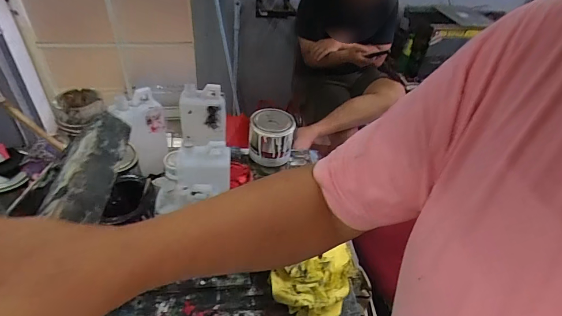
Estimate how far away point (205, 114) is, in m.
0.73
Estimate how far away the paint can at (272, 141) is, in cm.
84.8
